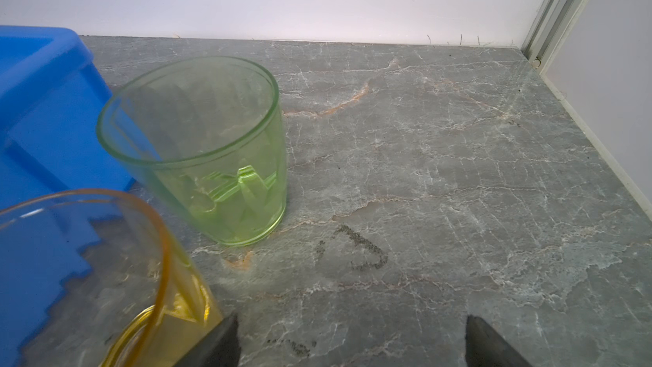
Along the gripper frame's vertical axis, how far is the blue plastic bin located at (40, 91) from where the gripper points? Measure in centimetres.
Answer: Up by 6.4 centimeters
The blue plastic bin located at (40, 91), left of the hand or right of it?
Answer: Left
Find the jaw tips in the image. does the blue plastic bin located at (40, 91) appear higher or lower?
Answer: Higher
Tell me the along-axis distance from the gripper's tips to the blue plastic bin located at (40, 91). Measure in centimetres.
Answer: 8.5 centimeters
